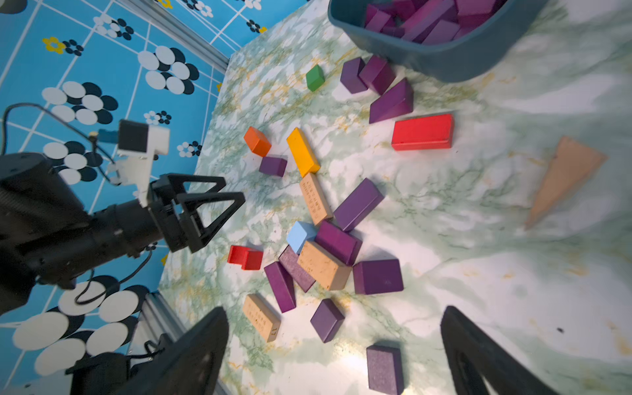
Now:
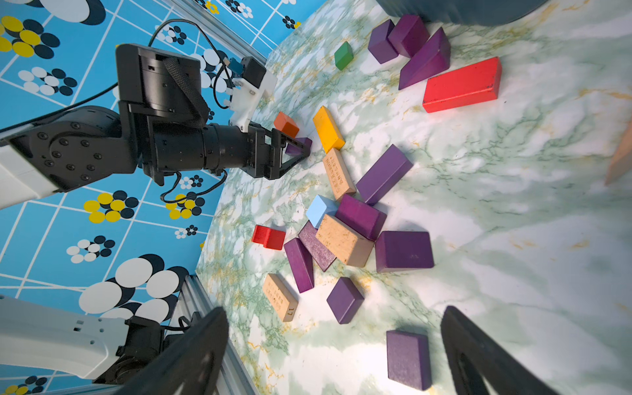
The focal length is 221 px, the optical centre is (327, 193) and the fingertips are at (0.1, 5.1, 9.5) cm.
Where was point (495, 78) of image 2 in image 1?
[449, 132]
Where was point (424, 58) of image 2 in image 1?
[392, 102]
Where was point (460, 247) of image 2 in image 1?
[423, 273]
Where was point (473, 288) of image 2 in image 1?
[435, 308]
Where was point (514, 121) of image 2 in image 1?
[463, 170]
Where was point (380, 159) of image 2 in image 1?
[355, 191]
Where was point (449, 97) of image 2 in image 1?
[414, 142]
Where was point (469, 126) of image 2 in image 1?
[429, 168]
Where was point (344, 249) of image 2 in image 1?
[326, 276]
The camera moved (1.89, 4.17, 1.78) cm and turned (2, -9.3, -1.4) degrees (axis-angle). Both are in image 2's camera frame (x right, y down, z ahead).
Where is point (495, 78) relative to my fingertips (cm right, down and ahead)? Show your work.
Same point in image 1: (449, 132)
Lens distortion: small
Corrected for the turn = (449, 132) rotated by (-2, 9.3, 1.4) degrees = (501, 138)
Parallax in y = 138 − 78 = 60 px
Pixels from centre = 138 − 193 = -55 px
Depth = (focal length × move down − pixels from centre × move ahead) ÷ parallax = (221 × 4.17 − (-55) × 1.78) ÷ 60 = (921.57 − (-97.9)) ÷ 60 = 1019.47 ÷ 60 = 17.0 cm
Right of the camera ≈ 12.8 cm
Down from the camera ≈ -8.2 cm
From the fingertips = (right, down, depth) − fingertips = (12.8, -8.2, 17.0) − (0.1, 5.1, 9.5) = (12.7, -13.3, 7.5) cm
Between the fingers? no
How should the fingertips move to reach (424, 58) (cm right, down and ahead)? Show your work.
Same point in image 1: (392, 102)
Lens distortion: small
Corrected for the turn = (392, 102) rotated by (-2, 9.3, 1.4) degrees = (434, 107)
Parallax in y = 107 − 58 = 49 px
Pixels from centre = 107 − 193 = -86 px
Depth = (focal length × move down − pixels from centre × move ahead) ÷ parallax = (221 × 4.17 − (-86) × 1.78) ÷ 49 = (921.57 − (-153.08)) ÷ 49 = 1074.65 ÷ 49 = 21.9 cm
Right of the camera ≈ 9.6 cm
Down from the camera ≈ -12.4 cm
From the fingertips = (right, down, depth) − fingertips = (9.6, -12.4, 21.9) − (0.1, 5.1, 9.5) = (9.5, -17.5, 12.4) cm
Between the fingers? no
